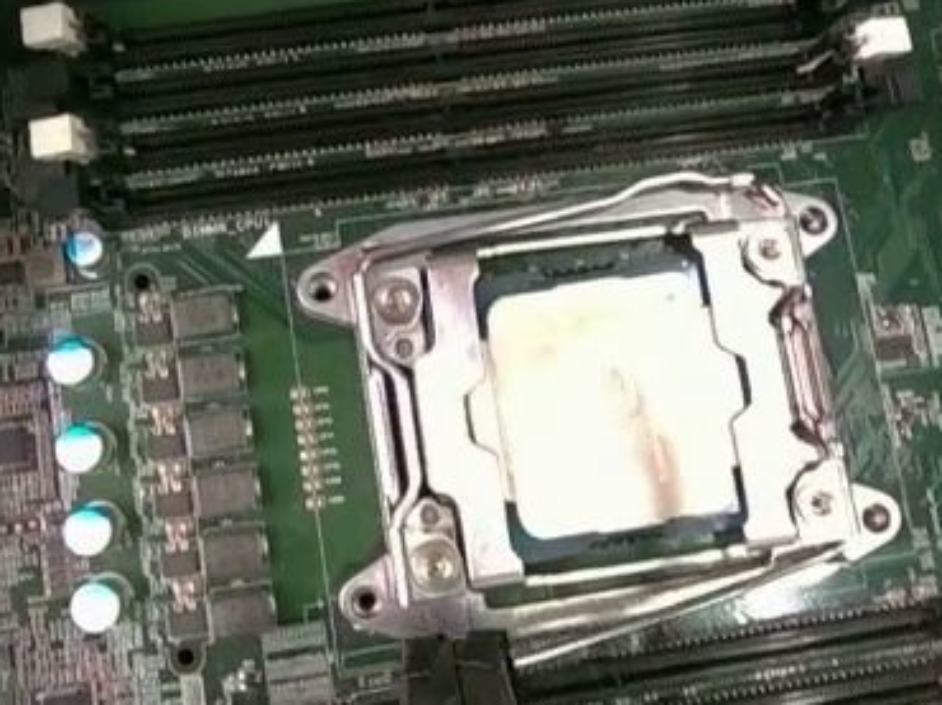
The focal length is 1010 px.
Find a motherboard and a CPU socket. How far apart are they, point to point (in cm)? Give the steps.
Motherboard: pixel (696, 309), depth ≈ 18.1 cm
CPU socket: pixel (607, 444), depth ≈ 17.6 cm
Offset in the image plane ≈ 2.9 cm
Depth offset = 18.1 - 17.6 = 0.5 cm
Distance = √(offset in the image plane² + depth offset²) = √(2.9² + 0.5²) = 2.9 cm
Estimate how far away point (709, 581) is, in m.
0.179
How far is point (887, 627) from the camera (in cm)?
17.7
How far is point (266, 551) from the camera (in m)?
0.175
